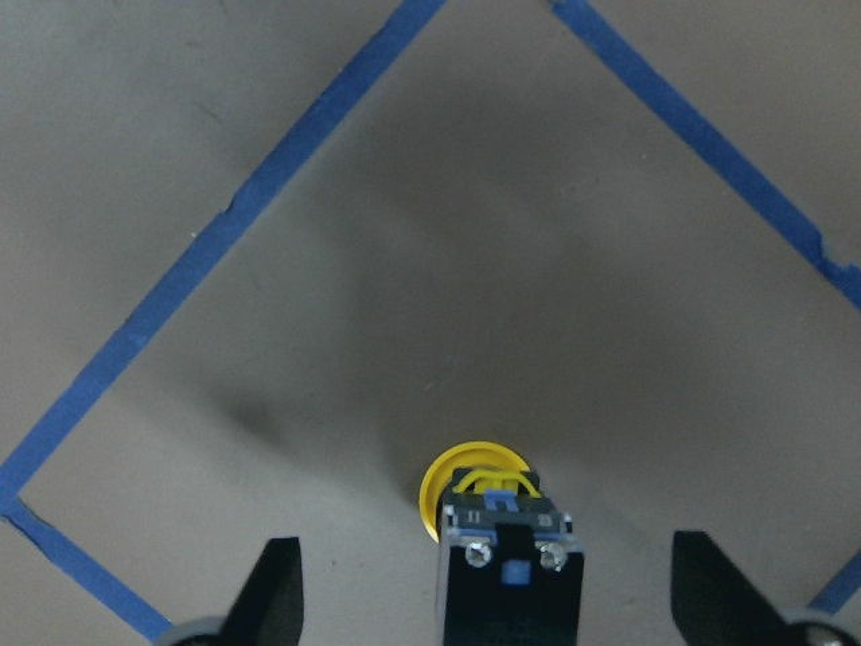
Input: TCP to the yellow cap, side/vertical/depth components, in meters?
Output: Left by 0.001 m, up by 0.011 m and forward by 0.044 m
